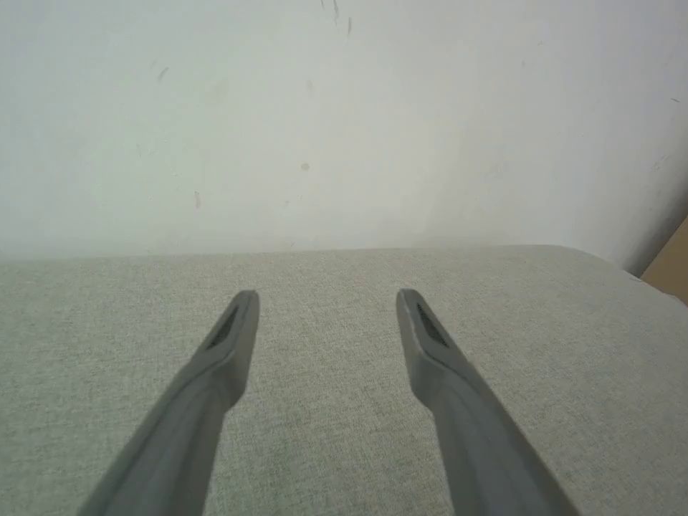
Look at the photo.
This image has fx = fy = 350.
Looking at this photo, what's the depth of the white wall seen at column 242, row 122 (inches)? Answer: About 14.9 inches.
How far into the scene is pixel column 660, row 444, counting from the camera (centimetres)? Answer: It's 19.7 centimetres away.
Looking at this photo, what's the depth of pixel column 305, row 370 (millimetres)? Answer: Depth: 193 millimetres.
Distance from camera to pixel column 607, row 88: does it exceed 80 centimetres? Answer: Nope
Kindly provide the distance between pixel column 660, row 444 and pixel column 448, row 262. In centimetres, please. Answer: Straight line: 21.3 centimetres.
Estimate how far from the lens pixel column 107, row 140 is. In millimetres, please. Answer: Roughly 343 millimetres.
